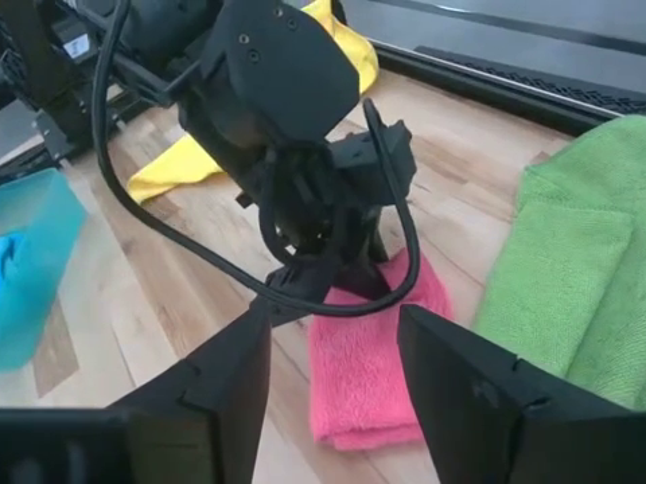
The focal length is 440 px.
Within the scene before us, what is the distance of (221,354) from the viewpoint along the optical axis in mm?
75

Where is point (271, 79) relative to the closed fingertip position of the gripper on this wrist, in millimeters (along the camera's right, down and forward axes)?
(-29, -98, 103)

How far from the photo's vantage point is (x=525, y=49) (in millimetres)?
1865

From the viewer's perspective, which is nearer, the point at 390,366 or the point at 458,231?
the point at 390,366

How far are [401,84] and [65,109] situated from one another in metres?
0.506

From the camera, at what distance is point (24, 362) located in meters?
0.427

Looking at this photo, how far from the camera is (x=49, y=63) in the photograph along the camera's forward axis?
1.851ft

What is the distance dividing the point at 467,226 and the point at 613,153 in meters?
0.125

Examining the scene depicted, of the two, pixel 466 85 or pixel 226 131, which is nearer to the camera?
pixel 226 131

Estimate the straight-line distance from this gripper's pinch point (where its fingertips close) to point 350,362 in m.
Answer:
0.212

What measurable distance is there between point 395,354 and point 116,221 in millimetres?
400

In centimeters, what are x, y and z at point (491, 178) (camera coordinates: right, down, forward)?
(15.3, -5.8, 40.8)

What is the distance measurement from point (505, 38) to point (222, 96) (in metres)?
2.089

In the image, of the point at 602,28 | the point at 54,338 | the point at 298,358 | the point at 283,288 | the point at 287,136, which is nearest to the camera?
the point at 287,136

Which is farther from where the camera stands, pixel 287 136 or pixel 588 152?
pixel 588 152

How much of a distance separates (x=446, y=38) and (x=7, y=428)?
2345 mm

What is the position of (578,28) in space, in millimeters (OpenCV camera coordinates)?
(1039, -872, 1849)

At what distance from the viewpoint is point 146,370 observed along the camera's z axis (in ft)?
1.245

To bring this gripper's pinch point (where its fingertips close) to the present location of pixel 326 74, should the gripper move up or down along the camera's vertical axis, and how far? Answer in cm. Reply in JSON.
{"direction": "up", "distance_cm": 10.5}

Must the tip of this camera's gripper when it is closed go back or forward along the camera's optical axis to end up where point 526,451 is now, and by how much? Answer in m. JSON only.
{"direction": "back", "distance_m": 0.050}

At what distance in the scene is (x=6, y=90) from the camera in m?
0.870

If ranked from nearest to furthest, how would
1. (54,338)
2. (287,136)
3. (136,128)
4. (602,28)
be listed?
(287,136) < (54,338) < (136,128) < (602,28)

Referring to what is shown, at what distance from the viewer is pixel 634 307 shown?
28.7 cm

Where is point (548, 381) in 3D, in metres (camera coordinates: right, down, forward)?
(0.034, 0.021, 0.068)

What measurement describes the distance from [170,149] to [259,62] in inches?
15.89

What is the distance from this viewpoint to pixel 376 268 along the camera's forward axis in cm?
33.1

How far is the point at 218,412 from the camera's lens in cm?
5.9
